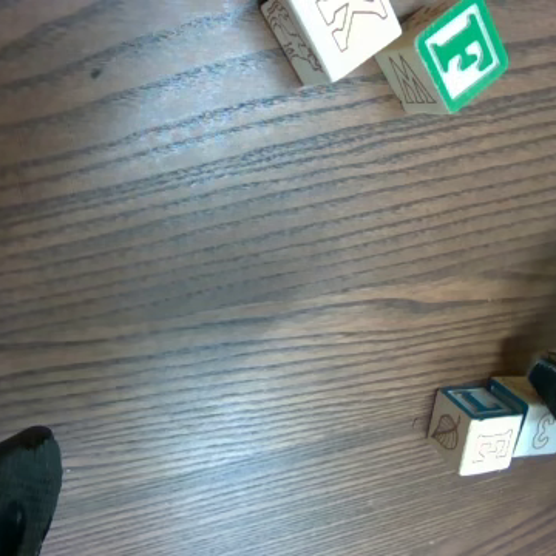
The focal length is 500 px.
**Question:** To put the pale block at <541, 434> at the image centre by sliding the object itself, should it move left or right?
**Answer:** Left.

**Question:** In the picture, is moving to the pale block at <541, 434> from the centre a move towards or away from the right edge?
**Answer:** Towards.

